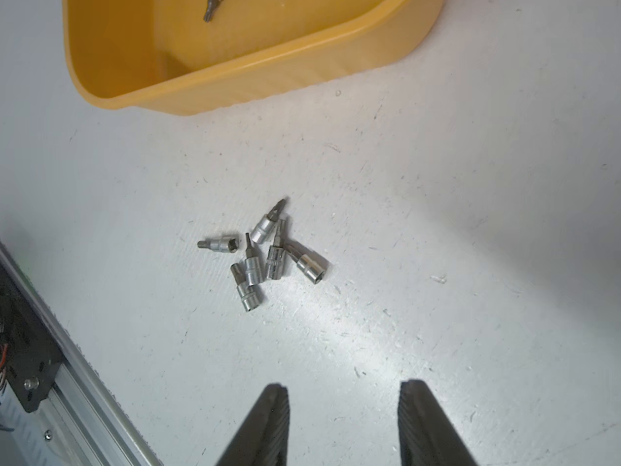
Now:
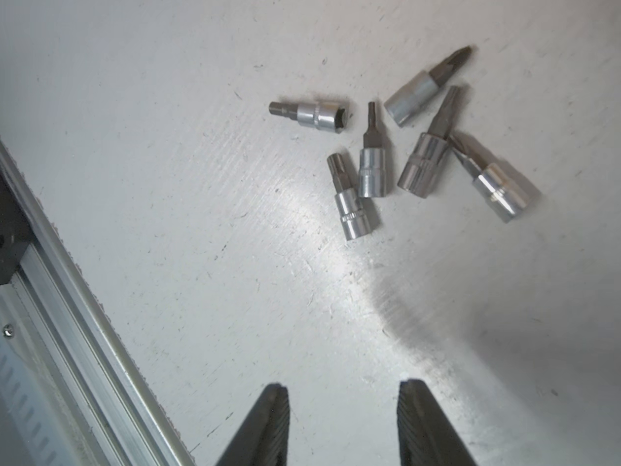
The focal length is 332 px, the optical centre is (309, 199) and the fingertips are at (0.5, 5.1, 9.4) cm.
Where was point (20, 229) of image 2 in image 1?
[55, 354]
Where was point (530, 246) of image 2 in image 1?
[333, 293]
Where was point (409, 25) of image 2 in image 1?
[258, 191]
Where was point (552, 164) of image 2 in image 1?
[333, 248]
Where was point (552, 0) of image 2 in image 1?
[314, 171]
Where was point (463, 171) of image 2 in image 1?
[293, 261]
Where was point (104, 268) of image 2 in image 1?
[113, 368]
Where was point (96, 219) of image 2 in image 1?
[106, 334]
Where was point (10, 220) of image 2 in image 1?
[47, 349]
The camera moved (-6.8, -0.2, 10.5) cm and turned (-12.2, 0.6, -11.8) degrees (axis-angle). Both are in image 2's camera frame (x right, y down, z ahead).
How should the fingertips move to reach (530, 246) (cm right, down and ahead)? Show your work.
In image 1: (333, 293)
Lens distortion: small
With the camera's turn undone = (333, 293) rotated by (12.2, -0.6, 11.8) degrees = (317, 223)
Parallax in x = 317 − 530 = -213 px
Pixels from centre = 317 − 309 = 8 px
Depth = (focal length × move right − pixels from centre × move ahead) / parallax = (332 × (-6.8) − 8 × 10.5) / (-213) = (-2257.6 − 84) / (-213) = -2341.6 / (-213) = 11.0 cm
Right of the camera ≈ 7.3 cm
Down from the camera ≈ 1.4 cm
Offset = (right, down, depth) − fingertips = (7.3, 1.4, 11.0) − (0.5, 5.1, 9.4) = (6.8, -3.7, 1.6) cm
Between the fingers? no
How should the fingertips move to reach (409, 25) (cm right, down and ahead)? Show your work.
In image 1: (258, 191)
Lens distortion: small
With the camera's turn undone = (258, 191) rotated by (12.2, -0.6, 11.8) degrees = (263, 108)
Parallax in x = 263 − 409 = -146 px
Pixels from centre = 263 − 309 = -46 px
Depth = (focal length × move right − pixels from centre × move ahead) / parallax = (332 × (-6.8) − (-46) × 10.5) / (-146) = (-2257.6 − (-483)) / (-146) = -1774.6 / (-146) = 12.2 cm
Right of the camera ≈ 3.7 cm
Down from the camera ≈ -5.9 cm
Offset = (right, down, depth) − fingertips = (3.7, -5.9, 12.2) − (0.5, 5.1, 9.4) = (3.2, -11.0, 2.8) cm
Between the fingers? no
